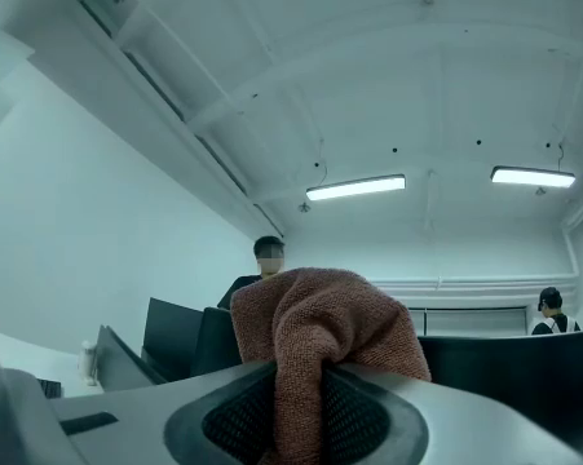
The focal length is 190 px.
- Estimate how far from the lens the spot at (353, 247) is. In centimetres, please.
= 323
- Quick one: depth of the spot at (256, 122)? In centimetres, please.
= 236
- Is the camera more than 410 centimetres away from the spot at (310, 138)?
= No
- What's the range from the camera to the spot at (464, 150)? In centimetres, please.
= 183
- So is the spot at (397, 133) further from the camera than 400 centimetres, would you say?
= No
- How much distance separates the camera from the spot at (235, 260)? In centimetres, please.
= 276
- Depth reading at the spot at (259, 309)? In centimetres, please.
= 11
